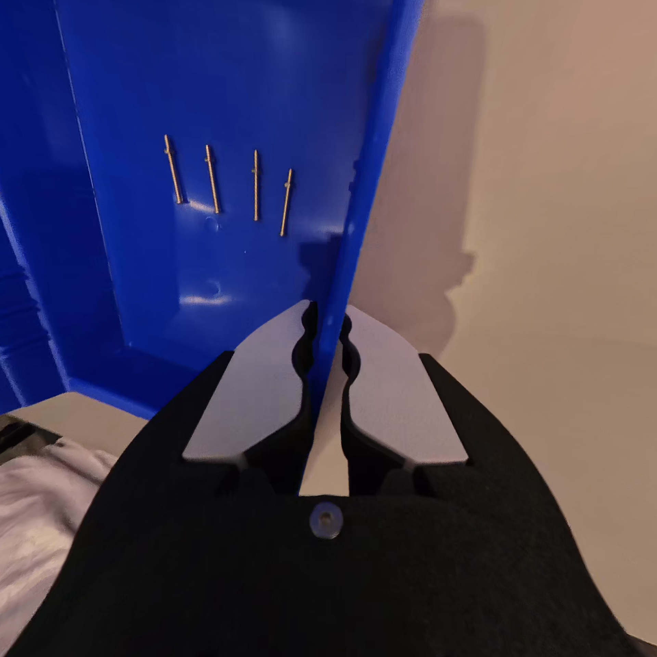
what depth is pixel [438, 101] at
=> 5.0 inches
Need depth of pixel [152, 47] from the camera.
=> 5.7 inches
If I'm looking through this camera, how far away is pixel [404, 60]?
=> 2.5 inches
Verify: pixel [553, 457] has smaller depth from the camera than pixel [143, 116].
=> no
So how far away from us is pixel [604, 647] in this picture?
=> 1.5 inches
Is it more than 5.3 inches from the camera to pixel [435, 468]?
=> no
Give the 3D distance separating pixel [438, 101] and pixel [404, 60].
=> 3.2 inches
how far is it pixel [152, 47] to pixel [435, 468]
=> 9.0 inches
